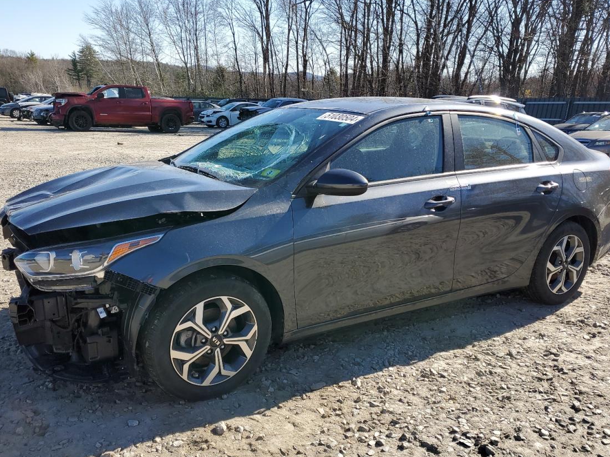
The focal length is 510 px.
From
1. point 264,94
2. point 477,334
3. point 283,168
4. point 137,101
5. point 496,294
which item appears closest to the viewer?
point 283,168

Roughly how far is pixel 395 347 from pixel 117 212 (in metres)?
2.11

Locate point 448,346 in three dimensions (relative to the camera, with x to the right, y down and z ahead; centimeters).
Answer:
(104, 86, 365)

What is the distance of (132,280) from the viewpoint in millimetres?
2563

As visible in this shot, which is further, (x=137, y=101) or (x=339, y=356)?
(x=137, y=101)

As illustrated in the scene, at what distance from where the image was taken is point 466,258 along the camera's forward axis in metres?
3.67

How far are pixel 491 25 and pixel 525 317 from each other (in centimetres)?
3110

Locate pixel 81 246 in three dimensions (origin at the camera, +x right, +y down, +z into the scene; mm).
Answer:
(-1139, 94, 2581)

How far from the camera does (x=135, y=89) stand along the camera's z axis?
22513 mm

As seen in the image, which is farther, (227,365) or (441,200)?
(441,200)

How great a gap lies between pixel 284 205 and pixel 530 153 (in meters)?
2.30

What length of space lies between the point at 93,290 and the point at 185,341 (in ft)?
1.81

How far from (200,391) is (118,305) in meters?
0.67

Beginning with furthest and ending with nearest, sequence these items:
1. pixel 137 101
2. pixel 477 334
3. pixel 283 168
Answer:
pixel 137 101 → pixel 477 334 → pixel 283 168

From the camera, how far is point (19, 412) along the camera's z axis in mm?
2728

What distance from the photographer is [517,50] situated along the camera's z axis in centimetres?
3075

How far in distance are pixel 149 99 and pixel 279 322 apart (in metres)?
21.9

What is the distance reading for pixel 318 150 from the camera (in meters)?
3.17

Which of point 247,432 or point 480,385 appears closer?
point 247,432

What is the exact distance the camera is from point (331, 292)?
124 inches

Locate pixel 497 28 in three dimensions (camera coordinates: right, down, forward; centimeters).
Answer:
(1172, -1220, 3113)

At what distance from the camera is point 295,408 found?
2881 millimetres

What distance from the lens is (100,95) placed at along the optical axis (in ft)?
71.7
